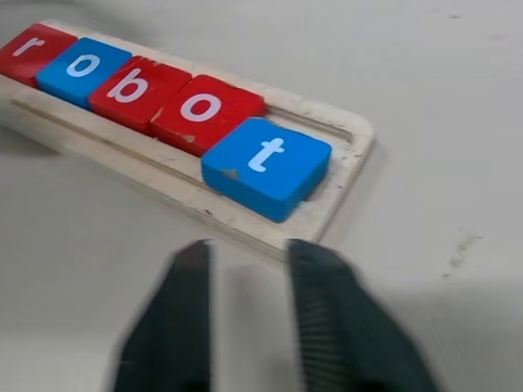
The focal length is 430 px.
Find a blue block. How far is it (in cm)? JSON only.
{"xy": [247, 168], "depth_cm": 12.6}
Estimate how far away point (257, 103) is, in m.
0.146
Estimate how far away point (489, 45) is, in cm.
15.8
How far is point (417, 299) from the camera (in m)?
0.110
